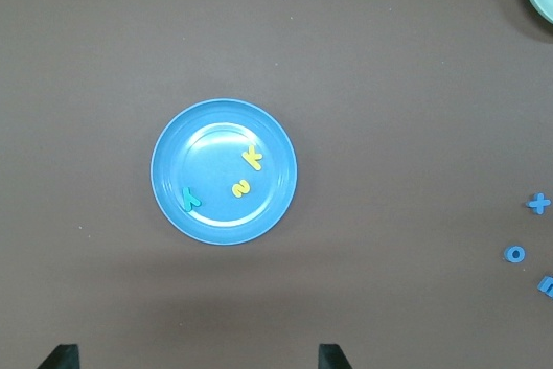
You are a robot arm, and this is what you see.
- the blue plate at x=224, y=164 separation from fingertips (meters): 0.418
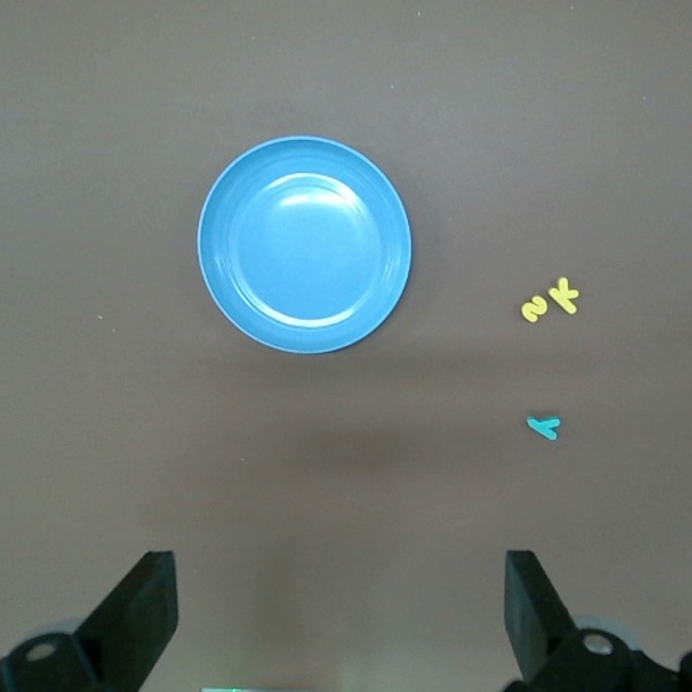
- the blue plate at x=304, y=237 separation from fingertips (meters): 0.410
